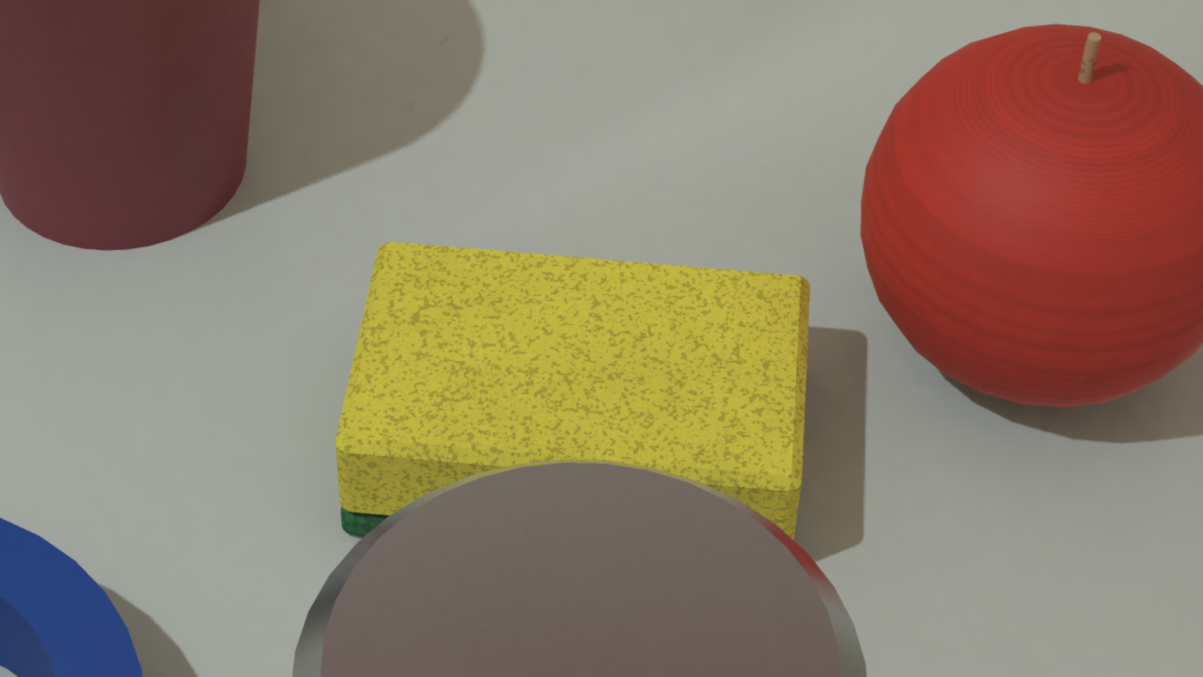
real distance the spot at 504,460 to the spot at 559,558 (cm) = 12.4
more remote of the sponge at 571,375 and the spot at 672,500 = sponge at 571,375
distance camera to the spot at 293,632 (cm) = 44.8
camera-to-spot at 559,558 distance (cm) = 32.1
